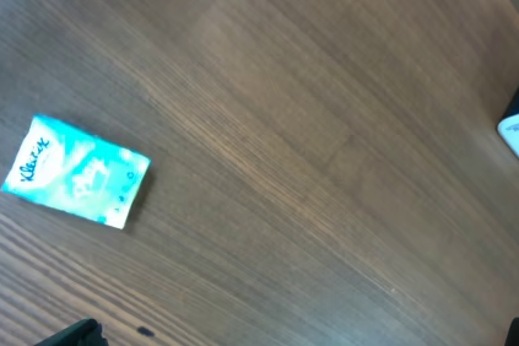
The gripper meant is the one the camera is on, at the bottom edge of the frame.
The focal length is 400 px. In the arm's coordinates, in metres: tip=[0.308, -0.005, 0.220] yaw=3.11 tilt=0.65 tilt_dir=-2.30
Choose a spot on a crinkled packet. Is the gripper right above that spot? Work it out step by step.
Crinkled packet: pixel (75, 173)
Where the gripper would land: (169, 249)
Offset right in the picture ≈ -0.063 m
Offset up in the picture ≈ 0.052 m
Picture right, in the arm's axes = (cos(yaw), sin(yaw)) = (cos(3.11), sin(3.11)) = (-1.000, 0.032)
Picture up, in the arm's axes = (-sin(yaw), cos(yaw)) = (-0.032, -1.000)
Move = offset right × picture right + offset up × picture up = -0.063 × (-1.000, 0.032) + 0.052 × (-0.032, -1.000) = (0.061, -0.054) m
Goal = tip + move = (0.308, -0.005) + (0.061, -0.054) = (0.369, -0.059) m
Length of the move = √(0.061² + (-0.054)²) = 0.081 m
Lined up (within 0.02 m)? 0.081 ≥ 0.02, so no
